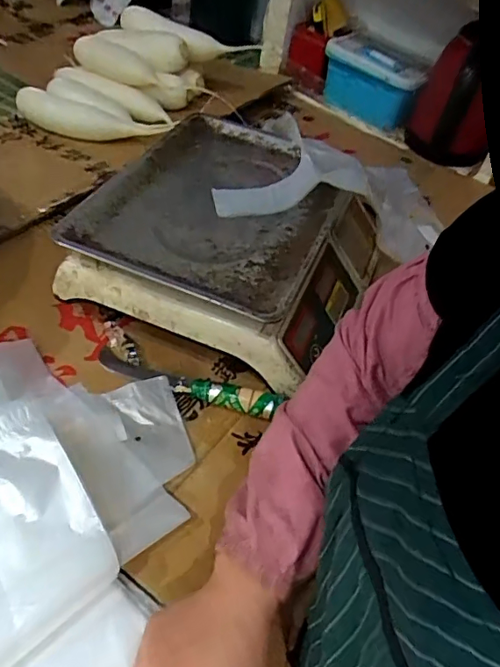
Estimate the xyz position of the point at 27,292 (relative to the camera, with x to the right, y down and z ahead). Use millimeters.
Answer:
(-261, -48, 604)

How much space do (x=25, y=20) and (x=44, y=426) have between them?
1.10m

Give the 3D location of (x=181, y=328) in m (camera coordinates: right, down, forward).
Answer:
(-0.069, -0.005, 0.515)

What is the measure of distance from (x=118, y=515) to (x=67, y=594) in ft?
0.24

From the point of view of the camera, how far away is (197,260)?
0.53 meters

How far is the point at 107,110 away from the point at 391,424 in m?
0.75

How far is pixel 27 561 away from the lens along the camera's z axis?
13.81 inches

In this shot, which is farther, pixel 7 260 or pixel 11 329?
pixel 7 260

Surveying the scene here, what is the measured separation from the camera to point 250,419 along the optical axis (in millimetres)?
515

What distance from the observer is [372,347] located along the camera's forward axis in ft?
1.23

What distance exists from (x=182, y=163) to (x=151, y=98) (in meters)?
0.32

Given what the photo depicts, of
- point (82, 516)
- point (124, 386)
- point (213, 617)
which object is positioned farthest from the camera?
point (124, 386)

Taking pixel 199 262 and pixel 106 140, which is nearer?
pixel 199 262

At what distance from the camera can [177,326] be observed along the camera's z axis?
1.691 feet

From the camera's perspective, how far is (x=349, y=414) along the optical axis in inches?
15.32

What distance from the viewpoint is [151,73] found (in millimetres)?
888

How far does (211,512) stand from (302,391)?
0.13 meters

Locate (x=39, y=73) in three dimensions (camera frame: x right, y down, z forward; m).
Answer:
(-0.438, -0.540, 1.070)

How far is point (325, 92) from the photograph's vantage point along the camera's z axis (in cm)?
103.6

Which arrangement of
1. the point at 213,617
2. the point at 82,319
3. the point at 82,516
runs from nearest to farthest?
1. the point at 213,617
2. the point at 82,516
3. the point at 82,319

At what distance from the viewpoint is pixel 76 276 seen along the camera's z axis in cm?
52.6

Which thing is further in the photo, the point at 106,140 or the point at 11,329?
the point at 106,140

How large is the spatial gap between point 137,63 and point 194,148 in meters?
0.32
